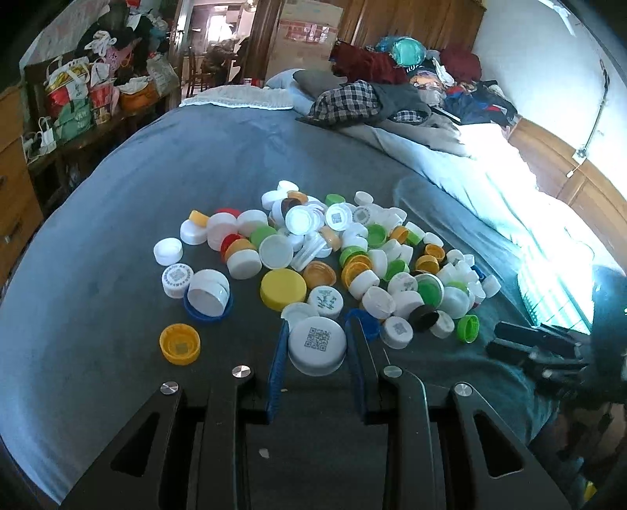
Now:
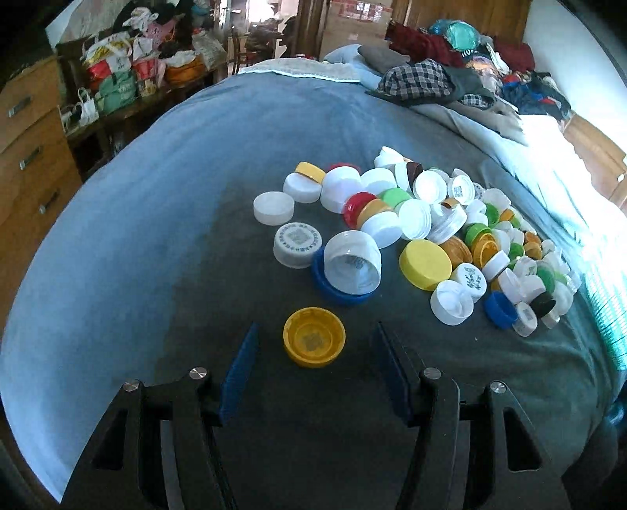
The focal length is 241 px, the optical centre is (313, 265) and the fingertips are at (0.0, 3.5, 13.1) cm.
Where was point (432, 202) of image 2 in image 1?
[305, 232]
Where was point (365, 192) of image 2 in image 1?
[234, 233]
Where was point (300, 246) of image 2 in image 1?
[176, 282]
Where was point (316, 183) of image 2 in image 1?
[202, 227]
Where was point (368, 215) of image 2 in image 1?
[230, 254]
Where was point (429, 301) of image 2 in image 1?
[280, 319]
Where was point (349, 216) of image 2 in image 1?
[222, 253]
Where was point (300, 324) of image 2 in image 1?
[173, 336]
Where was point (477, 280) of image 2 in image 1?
[332, 300]
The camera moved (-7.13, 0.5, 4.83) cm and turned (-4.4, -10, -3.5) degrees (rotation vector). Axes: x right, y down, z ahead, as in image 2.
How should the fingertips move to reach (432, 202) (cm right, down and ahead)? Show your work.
Match in image 1: (305, 232)
Lens distortion: too large to triangulate
Estimated depth ≈ 18.6 cm
Right of the camera ≈ 10.2 cm
Down from the camera ≈ -5.5 cm
Offset = (right, down, depth) − fingertips = (10.2, -5.5, 18.6) − (0.0, 3.5, 13.1) = (10.2, -9.0, 5.5) cm
Between the fingers? no
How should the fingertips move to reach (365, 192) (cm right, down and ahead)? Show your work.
Match in image 1: (234, 233)
Lens distortion: small
Without the rotation = (234, 233) rotated by (4.4, 10, 3.5) degrees = (280, 212)
Disparity in x = 280 − 365 = -85 px
Pixels from centre = 280 − 313 = -33 px
Depth = (focal length × move right − pixels from centre × move ahead) ÷ disparity = (241 × (-7.13) − (-33) × 4.83) ÷ (-85) = (-1718.33 − (-159.39)) ÷ (-85) = -1558.94 ÷ (-85) = 18.3 cm
Right of the camera ≈ 4.1 cm
Down from the camera ≈ -5.9 cm
Offset = (right, down, depth) − fingertips = (4.1, -5.9, 18.3) − (0.0, 3.5, 13.1) = (4.1, -9.4, 5.2) cm
Between the fingers? no
